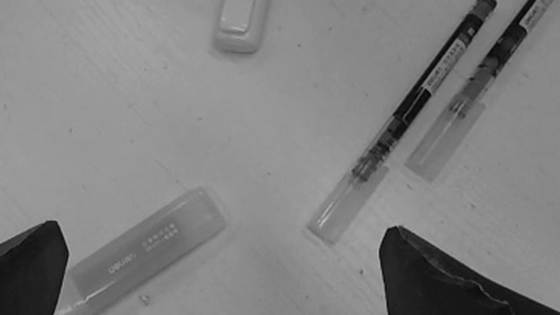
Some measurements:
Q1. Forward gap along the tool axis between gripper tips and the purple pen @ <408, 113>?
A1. 11.6 cm

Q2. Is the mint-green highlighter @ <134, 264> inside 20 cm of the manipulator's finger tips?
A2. Yes

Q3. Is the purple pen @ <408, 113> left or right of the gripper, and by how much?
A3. Right 8.1 cm

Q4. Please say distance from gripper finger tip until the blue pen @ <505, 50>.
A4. 19.6 cm

